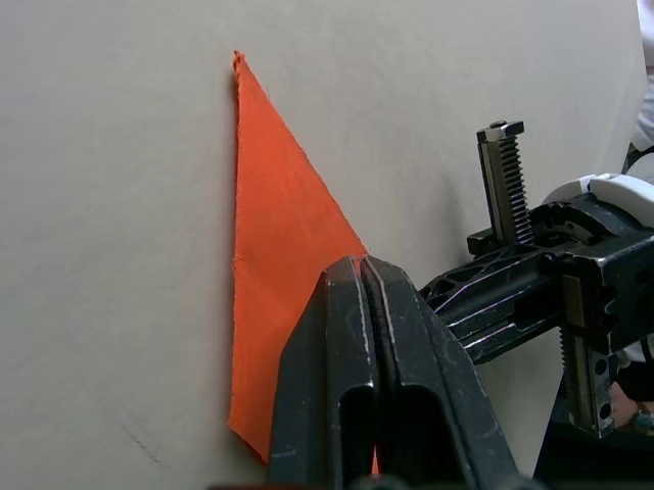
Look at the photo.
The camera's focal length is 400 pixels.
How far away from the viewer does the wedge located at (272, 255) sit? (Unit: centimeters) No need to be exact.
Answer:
10
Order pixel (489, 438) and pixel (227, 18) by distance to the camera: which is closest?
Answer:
pixel (489, 438)
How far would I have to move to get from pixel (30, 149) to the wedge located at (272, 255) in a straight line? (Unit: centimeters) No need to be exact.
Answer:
5
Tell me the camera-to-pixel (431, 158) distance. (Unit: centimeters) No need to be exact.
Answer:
16
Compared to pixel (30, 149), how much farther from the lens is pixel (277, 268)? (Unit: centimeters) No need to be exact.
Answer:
3
